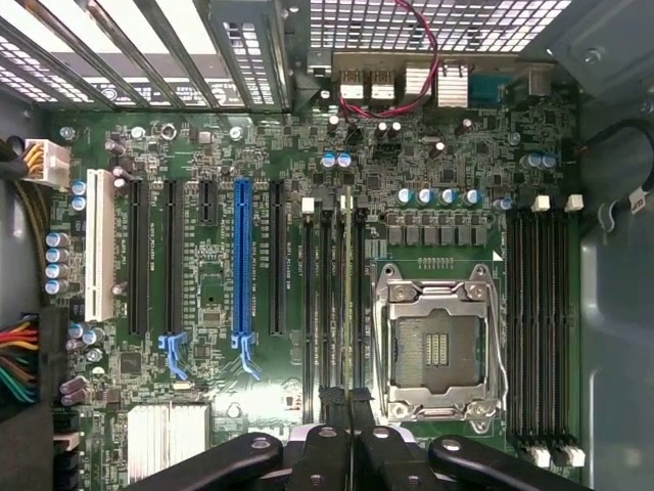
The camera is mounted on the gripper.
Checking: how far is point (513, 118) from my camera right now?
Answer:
roughly 0.248 m
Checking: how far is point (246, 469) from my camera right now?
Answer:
roughly 0.083 m
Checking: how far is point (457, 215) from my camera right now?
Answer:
roughly 0.244 m
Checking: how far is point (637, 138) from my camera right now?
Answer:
roughly 0.203 m
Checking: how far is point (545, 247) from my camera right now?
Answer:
roughly 0.242 m
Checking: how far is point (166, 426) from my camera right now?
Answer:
roughly 0.230 m
